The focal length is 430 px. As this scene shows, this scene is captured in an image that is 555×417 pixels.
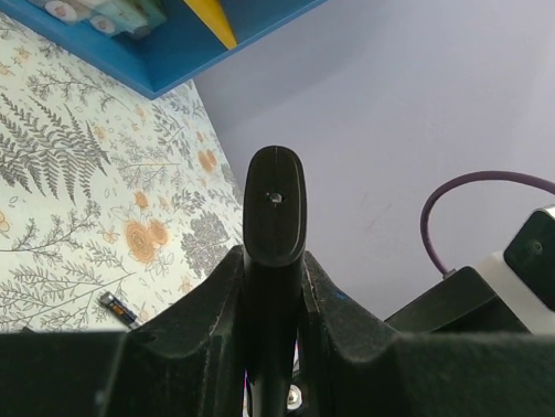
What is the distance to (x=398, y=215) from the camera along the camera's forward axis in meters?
0.768

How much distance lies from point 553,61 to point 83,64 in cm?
70.6

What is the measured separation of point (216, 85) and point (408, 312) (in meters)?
0.728

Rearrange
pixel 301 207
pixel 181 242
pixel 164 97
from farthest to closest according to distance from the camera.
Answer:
1. pixel 164 97
2. pixel 181 242
3. pixel 301 207

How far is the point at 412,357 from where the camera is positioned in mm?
33

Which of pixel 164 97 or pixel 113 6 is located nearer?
pixel 113 6

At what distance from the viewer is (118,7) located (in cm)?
46.4

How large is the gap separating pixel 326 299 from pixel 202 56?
0.528 metres

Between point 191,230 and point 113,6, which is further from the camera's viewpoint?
point 191,230

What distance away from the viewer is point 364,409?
4.2 centimetres

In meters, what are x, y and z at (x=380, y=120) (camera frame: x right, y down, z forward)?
(0.183, -0.157, 0.772)

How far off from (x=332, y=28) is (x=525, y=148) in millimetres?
395

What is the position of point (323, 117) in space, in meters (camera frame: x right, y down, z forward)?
(0.085, -0.168, 0.798)

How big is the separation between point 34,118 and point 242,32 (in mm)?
294

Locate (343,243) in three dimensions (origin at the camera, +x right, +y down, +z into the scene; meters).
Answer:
(0.121, 0.063, 0.793)

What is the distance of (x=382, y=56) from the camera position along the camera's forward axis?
76.9 centimetres

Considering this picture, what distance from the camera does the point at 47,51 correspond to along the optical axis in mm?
416

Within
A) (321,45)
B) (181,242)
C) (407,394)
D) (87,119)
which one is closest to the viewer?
(407,394)

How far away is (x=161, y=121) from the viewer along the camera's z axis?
1.956 ft

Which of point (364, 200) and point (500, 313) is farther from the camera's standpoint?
point (364, 200)

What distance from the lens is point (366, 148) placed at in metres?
0.779

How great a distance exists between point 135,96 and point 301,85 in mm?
354

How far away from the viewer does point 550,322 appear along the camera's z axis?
210 mm
